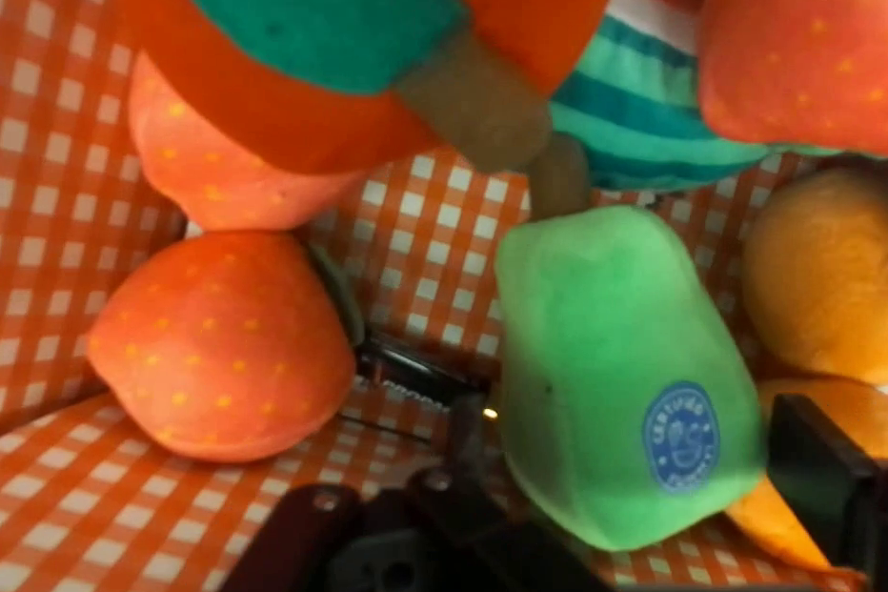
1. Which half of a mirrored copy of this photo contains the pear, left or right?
left
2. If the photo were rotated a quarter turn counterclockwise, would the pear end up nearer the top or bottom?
top
